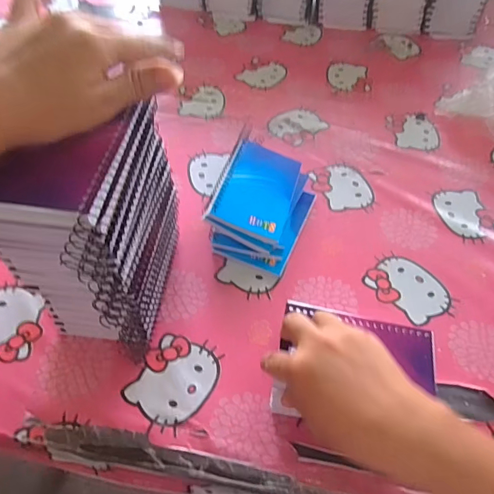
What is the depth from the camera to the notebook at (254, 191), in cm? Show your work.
Edges: (275, 152), (238, 234)
True size across the line of sight ≈ 10.5 cm
Size in the image = √((275 − 238)² + (234 − 152)²) = 90 px
Focal length ≈ 410 px
Depth = focal length × true size ÷ size in the image = 410 × 10.5 ÷ 90 = 47.8 cm
